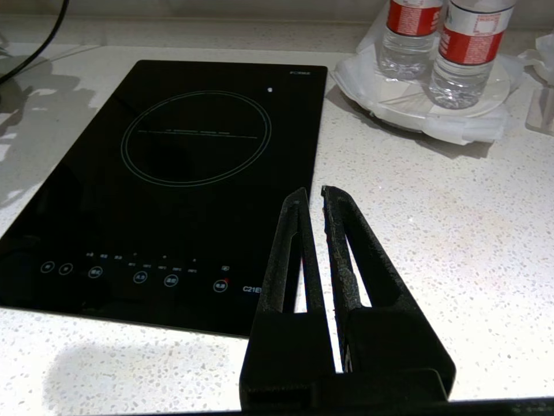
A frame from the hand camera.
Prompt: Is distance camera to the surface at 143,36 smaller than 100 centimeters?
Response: yes

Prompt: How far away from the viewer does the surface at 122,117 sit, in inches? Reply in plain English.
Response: The surface at 122,117 sits 20.2 inches from the camera.

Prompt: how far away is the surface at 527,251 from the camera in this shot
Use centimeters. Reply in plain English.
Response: The range from the camera to the surface at 527,251 is 34.3 centimeters.

